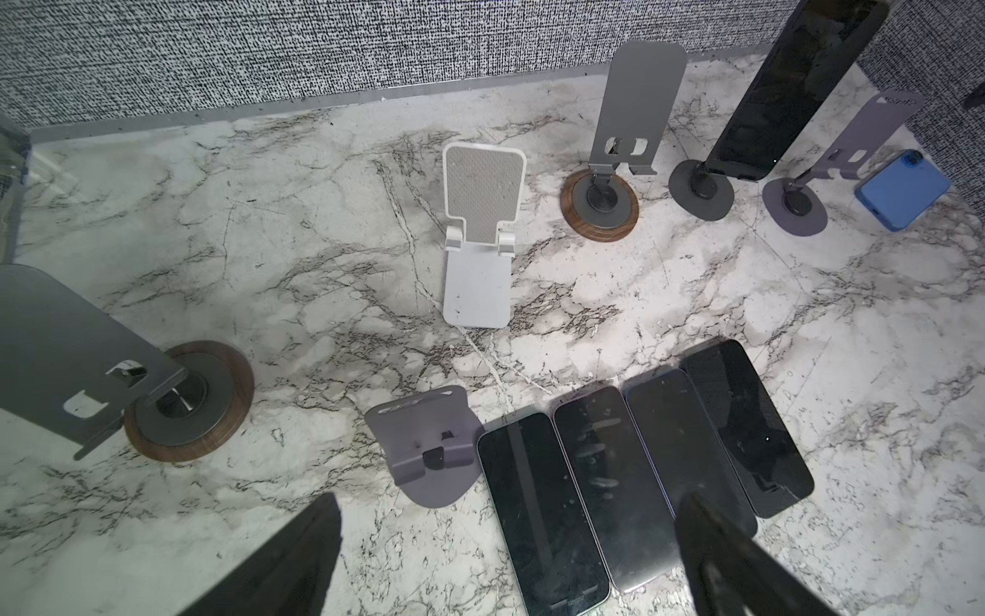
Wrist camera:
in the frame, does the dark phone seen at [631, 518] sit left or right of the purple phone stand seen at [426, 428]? Right
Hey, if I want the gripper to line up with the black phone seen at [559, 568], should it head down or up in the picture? Down
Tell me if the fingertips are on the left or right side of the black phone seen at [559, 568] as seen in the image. Left
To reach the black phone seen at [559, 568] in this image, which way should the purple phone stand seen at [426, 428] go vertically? Down
